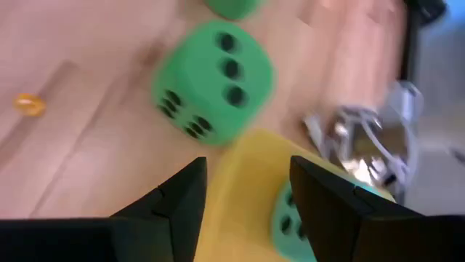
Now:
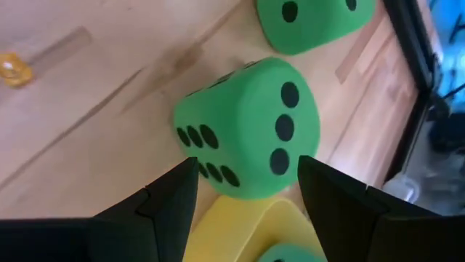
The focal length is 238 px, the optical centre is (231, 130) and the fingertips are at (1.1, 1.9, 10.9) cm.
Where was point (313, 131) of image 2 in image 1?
[264, 66]
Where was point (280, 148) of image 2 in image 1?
[234, 87]
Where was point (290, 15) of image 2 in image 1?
out of view
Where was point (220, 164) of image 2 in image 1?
[194, 116]
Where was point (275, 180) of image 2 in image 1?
[241, 113]
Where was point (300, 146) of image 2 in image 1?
[255, 83]
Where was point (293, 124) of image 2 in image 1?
[241, 66]
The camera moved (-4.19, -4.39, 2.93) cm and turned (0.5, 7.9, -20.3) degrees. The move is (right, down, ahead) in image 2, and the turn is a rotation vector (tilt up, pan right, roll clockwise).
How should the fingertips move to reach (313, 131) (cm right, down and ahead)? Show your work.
In image 1: (264, 66)
Lens distortion: small
With the camera's turn undone = (264, 66) rotated by (-0.5, -7.9, 20.3) degrees = (251, 79)
Parallax in x = 251 - 313 = -62 px
Pixels from centre = 251 - 231 = 20 px
Depth = (focal length * move right - pixels from centre * move ahead) / parallax = (238 * (-4.19) - 20 * 2.93) / (-62) = (-997.22 - 58.6) / (-62) = -1055.82 / (-62) = 17.0 cm
Right of the camera = (x - centre x) * depth / focal length = (313 - 231) * 17.0 / 238 = 5.9 cm
Down from the camera = (y - centre y) * depth / focal length = (131 - 130) * 17.0 / 238 = 0.1 cm
Offset = (right, down, depth) - fingertips = (5.9, 0.1, 17.0) - (1.1, 1.9, 10.9) = (4.8, -1.8, 6.1) cm
If I closed now, would that point be between the fingertips? no
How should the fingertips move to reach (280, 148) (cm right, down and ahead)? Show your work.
In image 1: (234, 87)
Lens distortion: small
With the camera's turn undone = (234, 87) rotated by (-0.5, -7.9, 20.3) degrees = (216, 87)
Parallax in x = 216 - 280 = -64 px
Pixels from centre = 216 - 231 = -15 px
Depth = (focal length * move right - pixels from centre * move ahead) / parallax = (238 * (-4.19) - (-15) * 2.93) / (-64) = (-997.22 - (-43.95)) / (-64) = -953.27 / (-64) = 14.9 cm
Right of the camera = (x - centre x) * depth / focal length = (280 - 231) * 14.9 / 238 = 3.1 cm
Down from the camera = (y - centre y) * depth / focal length = (148 - 130) * 14.9 / 238 = 1.1 cm
Offset = (right, down, depth) - fingertips = (3.1, 1.1, 14.9) - (1.1, 1.9, 10.9) = (2.0, -0.8, 4.0) cm
If I closed now, would that point be between the fingertips? no
